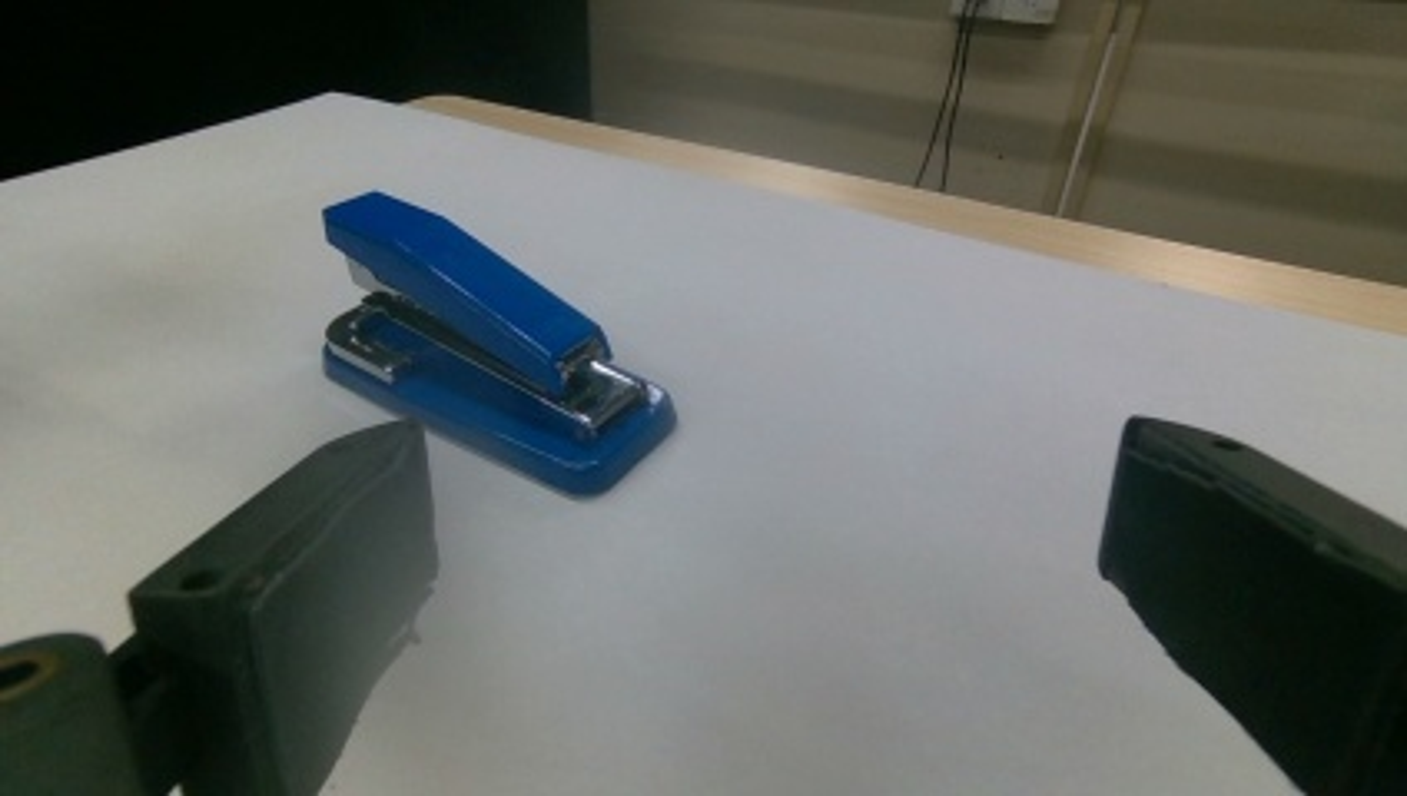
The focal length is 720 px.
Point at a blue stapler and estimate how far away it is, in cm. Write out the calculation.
Pixel: (462, 346)
Endpoints: (441, 433), (521, 273)
Span in pixels = √((521 - 441)² + (433 - 273)²) = 179 px
Real span ≈ 5.8 cm
Distance = focal length × real span / span in pixels = 720 × 5.8 / 179 = 23.3 cm
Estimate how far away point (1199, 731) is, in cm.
15.5
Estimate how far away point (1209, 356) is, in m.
0.265
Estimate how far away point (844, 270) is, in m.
0.326
